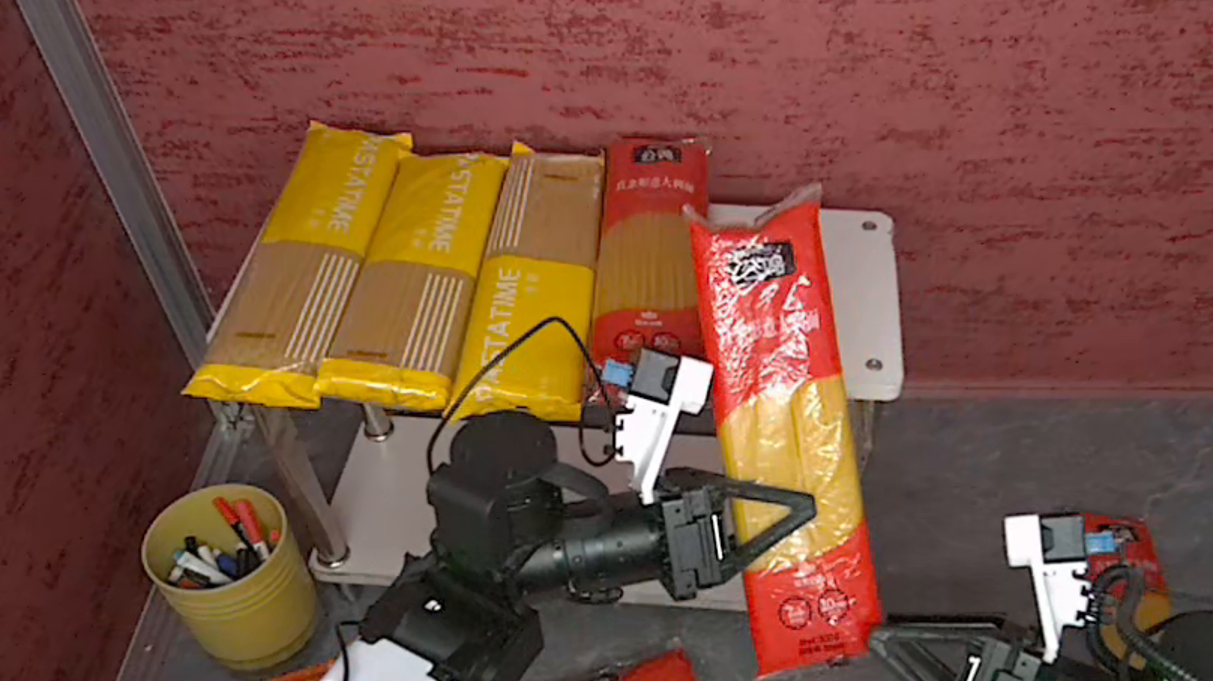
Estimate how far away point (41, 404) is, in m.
0.926
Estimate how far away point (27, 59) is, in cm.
90.7
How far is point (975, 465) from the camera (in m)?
1.187
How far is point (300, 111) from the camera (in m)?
0.994
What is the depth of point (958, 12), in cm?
91.6
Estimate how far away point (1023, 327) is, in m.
1.193
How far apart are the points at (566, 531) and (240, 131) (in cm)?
62.5
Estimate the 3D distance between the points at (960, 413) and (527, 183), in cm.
58.4
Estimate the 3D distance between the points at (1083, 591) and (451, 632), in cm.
38.0
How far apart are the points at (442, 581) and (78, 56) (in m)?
0.649
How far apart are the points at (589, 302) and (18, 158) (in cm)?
51.2
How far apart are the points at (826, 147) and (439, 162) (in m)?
0.359
